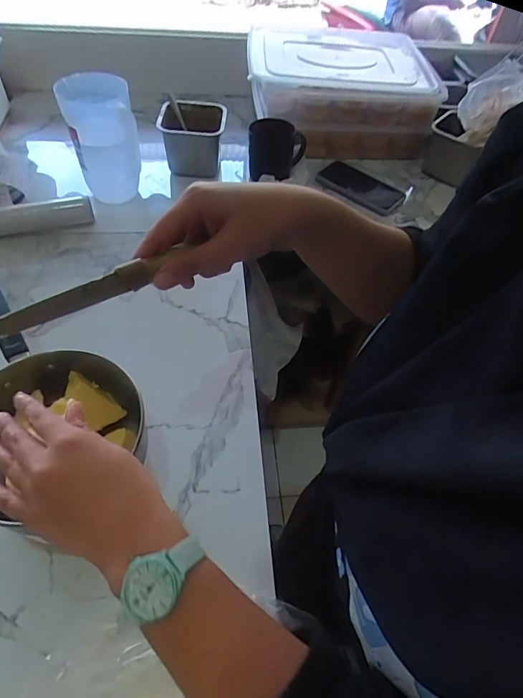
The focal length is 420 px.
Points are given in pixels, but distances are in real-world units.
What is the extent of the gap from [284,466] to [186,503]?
86.3cm

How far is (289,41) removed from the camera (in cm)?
76.5

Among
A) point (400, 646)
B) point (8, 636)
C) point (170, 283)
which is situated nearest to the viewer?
point (400, 646)

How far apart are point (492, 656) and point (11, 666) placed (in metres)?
0.392

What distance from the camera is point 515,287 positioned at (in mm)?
206

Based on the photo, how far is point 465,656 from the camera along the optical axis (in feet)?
0.533

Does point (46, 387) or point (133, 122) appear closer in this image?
point (46, 387)

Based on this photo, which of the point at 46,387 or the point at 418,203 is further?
the point at 418,203

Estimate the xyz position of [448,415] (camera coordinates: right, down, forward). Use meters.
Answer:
(0.090, 0.032, 0.203)

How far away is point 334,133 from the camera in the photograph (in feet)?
2.569

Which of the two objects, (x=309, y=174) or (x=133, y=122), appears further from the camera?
(x=309, y=174)

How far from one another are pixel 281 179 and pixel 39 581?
0.672 metres

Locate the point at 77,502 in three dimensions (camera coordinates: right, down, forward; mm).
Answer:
(-110, 92, 251)

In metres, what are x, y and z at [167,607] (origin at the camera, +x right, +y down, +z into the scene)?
(-0.052, 0.142, 0.231)

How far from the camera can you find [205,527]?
1.415 ft

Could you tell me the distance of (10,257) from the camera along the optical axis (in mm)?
649

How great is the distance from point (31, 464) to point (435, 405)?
252mm

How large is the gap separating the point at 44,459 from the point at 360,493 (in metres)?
0.198

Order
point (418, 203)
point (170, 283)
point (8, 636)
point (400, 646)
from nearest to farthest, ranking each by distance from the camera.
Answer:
point (400, 646) < point (170, 283) < point (8, 636) < point (418, 203)

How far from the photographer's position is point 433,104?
30.02 inches

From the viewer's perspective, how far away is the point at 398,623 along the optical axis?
0.192 metres

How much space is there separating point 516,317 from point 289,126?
2.181 ft

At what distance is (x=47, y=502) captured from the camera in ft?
0.844
